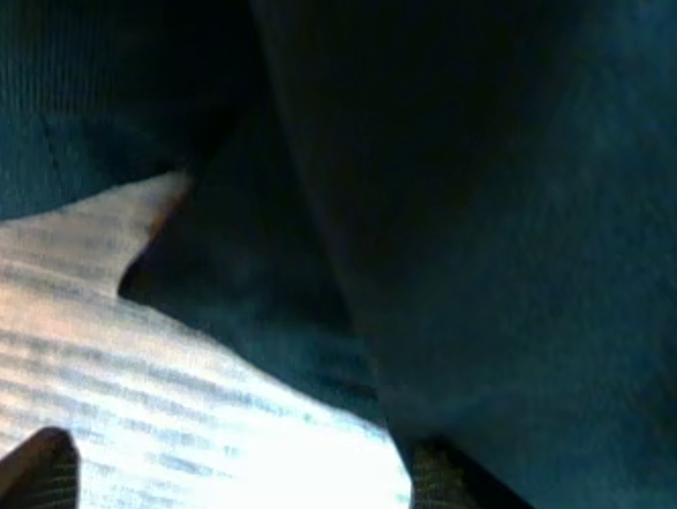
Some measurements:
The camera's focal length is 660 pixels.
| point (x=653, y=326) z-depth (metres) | 0.101 |
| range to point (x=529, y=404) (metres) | 0.106 |
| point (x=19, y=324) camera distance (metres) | 0.120 |
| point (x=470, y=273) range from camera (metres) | 0.096 |
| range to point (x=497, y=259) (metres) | 0.095 |
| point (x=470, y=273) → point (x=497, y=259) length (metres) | 0.004 |
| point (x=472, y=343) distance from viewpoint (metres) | 0.100 |
